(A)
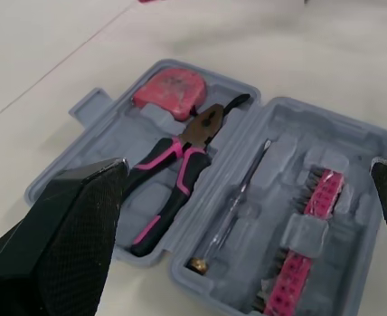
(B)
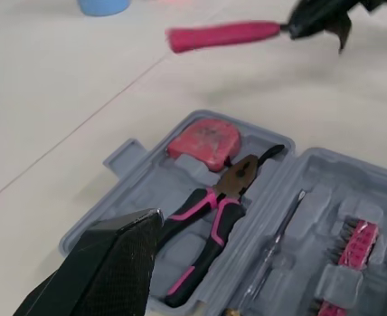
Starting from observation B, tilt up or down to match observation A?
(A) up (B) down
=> B
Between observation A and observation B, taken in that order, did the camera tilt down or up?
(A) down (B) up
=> B
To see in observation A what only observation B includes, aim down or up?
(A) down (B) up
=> B
